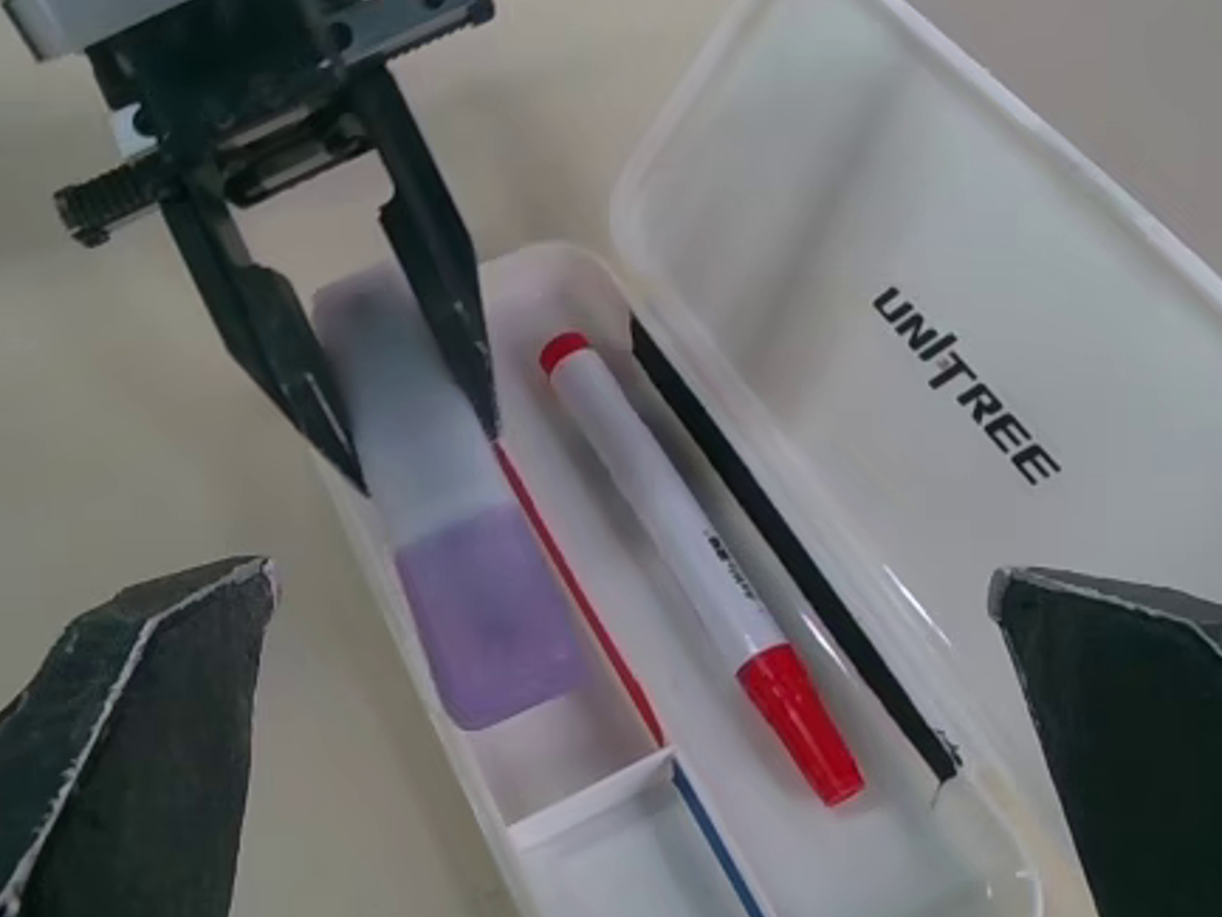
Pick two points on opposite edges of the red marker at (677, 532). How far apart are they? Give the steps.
Physical span ≈ 12.4 cm
Edge pixels: (552, 339), (851, 798)
Span in the image = sqrt((851 - 552)^2 + (798 - 339)^2) = 548 px
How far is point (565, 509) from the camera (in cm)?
25.4
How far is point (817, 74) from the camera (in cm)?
24.0
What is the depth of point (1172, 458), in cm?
18.7
